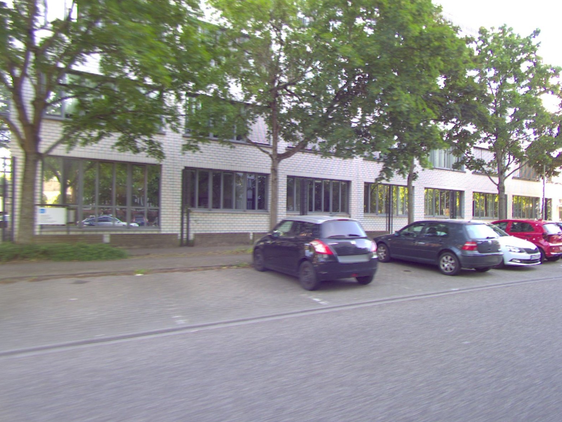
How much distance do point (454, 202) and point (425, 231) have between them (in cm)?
1976

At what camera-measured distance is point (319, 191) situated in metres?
25.9

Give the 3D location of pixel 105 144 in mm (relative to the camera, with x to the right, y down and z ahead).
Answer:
(-7608, -2783, 15639)

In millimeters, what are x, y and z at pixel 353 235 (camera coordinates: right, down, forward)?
(1538, 489, 7344)

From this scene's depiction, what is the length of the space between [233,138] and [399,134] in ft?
33.3

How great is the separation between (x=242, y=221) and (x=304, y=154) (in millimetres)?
5279

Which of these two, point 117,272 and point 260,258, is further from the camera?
point 260,258

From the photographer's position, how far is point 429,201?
85.4 feet

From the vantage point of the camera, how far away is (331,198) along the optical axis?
2421cm

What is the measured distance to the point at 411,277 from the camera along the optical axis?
8602 millimetres

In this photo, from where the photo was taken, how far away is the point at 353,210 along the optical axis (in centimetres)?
2204

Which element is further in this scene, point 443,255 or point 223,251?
point 223,251

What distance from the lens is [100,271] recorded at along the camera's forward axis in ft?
27.3

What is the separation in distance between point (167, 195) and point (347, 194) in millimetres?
10891

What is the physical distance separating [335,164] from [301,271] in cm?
1479

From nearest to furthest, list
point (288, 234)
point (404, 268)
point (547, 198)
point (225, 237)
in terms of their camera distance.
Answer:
point (288, 234) → point (404, 268) → point (225, 237) → point (547, 198)

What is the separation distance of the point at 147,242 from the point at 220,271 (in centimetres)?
593

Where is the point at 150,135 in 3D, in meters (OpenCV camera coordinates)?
(-4.99, -2.78, 13.72)

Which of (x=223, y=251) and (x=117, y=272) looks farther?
(x=223, y=251)

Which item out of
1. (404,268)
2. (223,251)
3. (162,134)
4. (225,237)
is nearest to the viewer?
(404,268)

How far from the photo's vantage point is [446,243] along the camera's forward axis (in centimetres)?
937

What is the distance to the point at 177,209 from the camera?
17.0 metres

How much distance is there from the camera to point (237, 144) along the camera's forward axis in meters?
18.4
